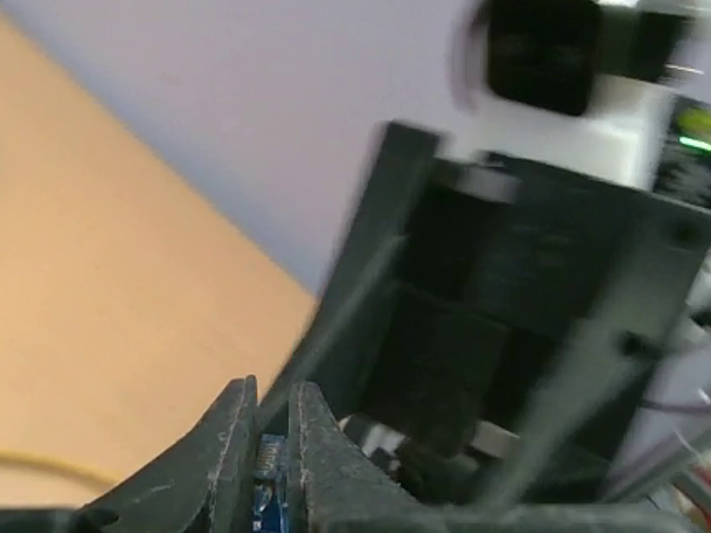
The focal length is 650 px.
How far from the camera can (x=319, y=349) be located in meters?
0.177

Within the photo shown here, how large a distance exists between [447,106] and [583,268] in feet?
1.919

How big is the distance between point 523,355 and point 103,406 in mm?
368

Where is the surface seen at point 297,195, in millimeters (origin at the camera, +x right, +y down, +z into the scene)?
(-75, -89, 829)

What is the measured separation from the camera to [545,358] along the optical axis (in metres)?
0.204

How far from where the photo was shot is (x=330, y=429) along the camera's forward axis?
0.107m

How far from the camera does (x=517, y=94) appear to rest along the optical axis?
205 millimetres

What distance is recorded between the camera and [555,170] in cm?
20.3

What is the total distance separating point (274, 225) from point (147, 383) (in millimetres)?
368

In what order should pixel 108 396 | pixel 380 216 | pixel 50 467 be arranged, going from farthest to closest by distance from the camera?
pixel 108 396
pixel 50 467
pixel 380 216

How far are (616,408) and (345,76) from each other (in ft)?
2.131

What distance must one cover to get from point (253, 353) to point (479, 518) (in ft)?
2.053

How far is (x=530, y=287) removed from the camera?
20.4 centimetres

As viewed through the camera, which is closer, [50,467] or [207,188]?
[50,467]

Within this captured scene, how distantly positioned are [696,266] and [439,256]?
7.3 cm

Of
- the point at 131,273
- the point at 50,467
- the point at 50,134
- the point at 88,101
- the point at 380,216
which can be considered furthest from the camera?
the point at 88,101

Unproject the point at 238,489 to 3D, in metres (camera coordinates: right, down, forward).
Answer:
(-0.016, 0.031, 0.086)

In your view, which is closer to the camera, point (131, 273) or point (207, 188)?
point (131, 273)

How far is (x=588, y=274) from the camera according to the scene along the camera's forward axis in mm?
198

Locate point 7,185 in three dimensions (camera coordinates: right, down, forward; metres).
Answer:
(-0.321, -0.075, 0.576)

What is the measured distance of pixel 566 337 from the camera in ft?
0.655

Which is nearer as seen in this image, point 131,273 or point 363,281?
point 363,281

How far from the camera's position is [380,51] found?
2.488 ft
